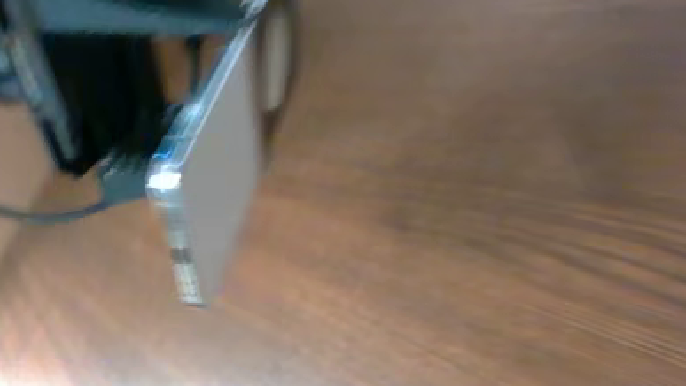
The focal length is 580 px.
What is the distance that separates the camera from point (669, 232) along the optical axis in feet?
0.933

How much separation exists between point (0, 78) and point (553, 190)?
0.289 m

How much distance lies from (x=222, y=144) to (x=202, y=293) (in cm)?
5.6

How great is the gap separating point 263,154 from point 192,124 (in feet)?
0.248

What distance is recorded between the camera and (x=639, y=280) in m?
0.281

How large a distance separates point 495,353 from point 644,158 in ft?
0.409

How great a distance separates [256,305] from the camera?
0.427 meters

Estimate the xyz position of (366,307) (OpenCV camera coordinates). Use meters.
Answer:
(0.014, 0.072, 0.365)

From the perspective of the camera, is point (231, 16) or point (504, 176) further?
point (504, 176)

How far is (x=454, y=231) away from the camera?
35.5 cm

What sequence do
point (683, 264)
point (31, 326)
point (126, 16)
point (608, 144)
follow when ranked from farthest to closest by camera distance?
1. point (31, 326)
2. point (608, 144)
3. point (683, 264)
4. point (126, 16)

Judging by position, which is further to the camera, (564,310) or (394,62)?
(394,62)

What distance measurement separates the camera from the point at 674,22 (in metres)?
0.342

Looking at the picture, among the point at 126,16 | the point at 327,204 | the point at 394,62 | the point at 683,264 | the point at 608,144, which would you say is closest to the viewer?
the point at 126,16

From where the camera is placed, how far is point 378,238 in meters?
0.388

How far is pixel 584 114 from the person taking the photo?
1.133 feet

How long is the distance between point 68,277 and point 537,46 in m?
0.548

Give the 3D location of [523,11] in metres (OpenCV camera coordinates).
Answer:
(0.121, -0.123, 0.414)

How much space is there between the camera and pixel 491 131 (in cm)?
37.7

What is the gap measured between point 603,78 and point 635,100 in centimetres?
2.6

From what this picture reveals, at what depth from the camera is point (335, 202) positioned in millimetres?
430

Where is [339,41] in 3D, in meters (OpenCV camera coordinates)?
(-0.005, -0.137, 0.533)
